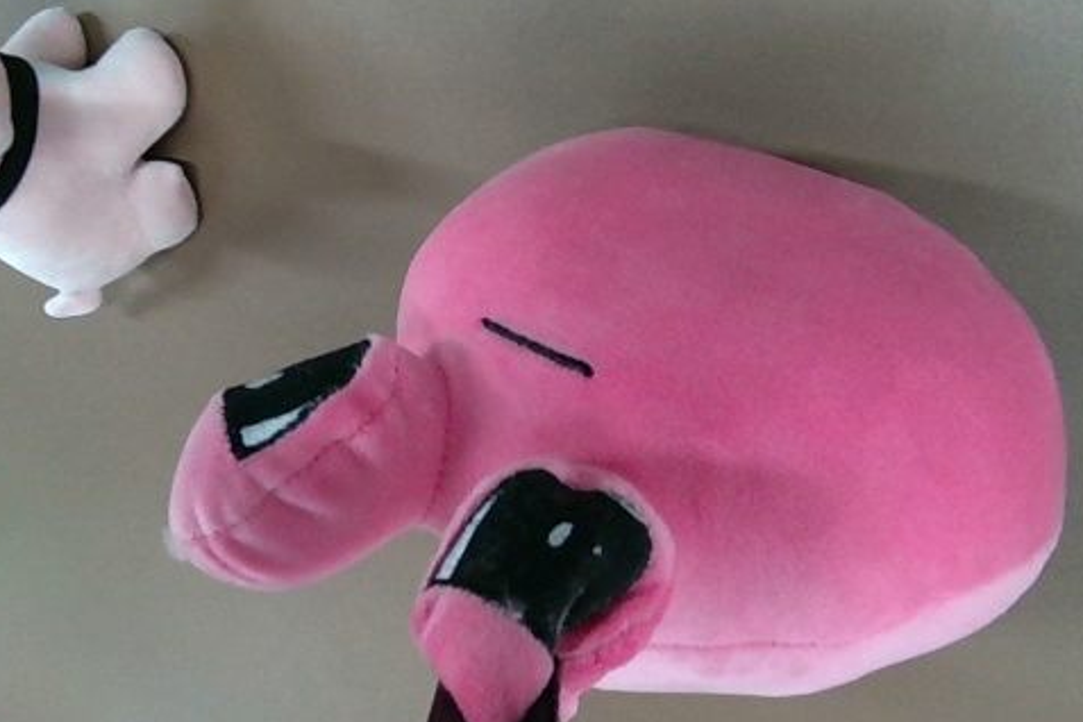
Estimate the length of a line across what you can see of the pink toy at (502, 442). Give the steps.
Physical size ≈ 20.0 cm
Endpoints: (172, 492), (1048, 361)
Size in pixels = √((1048 − 172)² + (492 − 361)²) = 886 px
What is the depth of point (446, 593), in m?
0.138
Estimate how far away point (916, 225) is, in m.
0.233
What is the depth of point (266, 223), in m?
0.403
